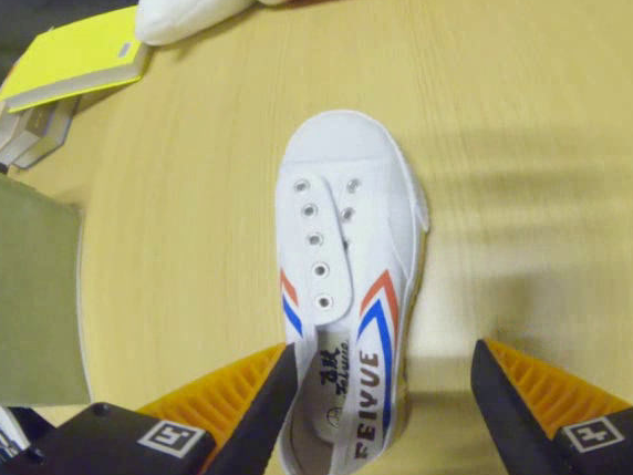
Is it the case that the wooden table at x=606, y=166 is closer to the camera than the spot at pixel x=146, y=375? Yes
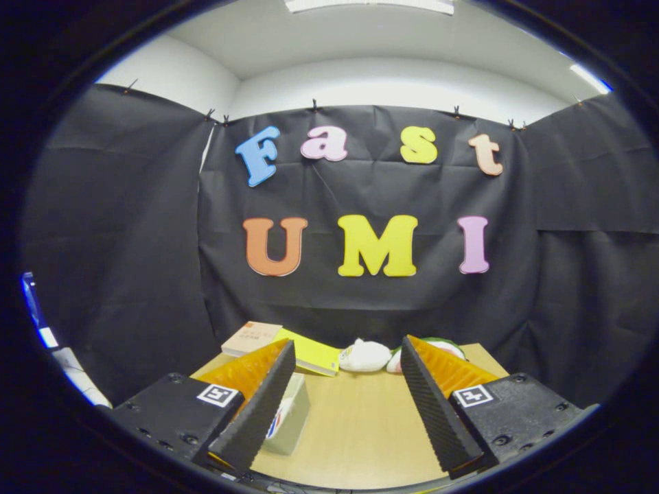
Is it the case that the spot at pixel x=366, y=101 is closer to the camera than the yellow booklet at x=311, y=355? No
